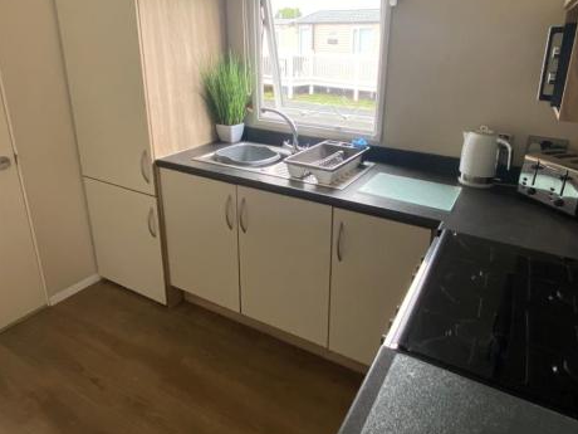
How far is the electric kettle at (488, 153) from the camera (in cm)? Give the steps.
Edge pixels: (484, 127), (484, 187)
True size ≈ 27.7 cm
Size in pixels = 187 - 127 = 60 px
Focal length ≈ 390 px
Depth = focal length × true size / size in pixels = 390 × 27.7 / 60 = 180.1 cm
